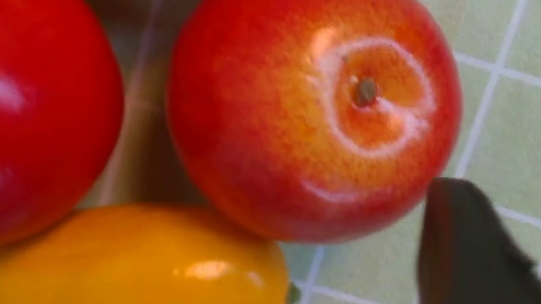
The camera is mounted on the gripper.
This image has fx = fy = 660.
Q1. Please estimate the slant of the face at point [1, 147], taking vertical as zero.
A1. Roughly 61 deg

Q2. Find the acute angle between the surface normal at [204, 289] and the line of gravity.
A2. Roughly 20 deg

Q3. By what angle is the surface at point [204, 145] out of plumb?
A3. Roughly 47 deg

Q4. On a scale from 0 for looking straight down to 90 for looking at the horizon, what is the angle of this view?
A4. Roughly 16 deg

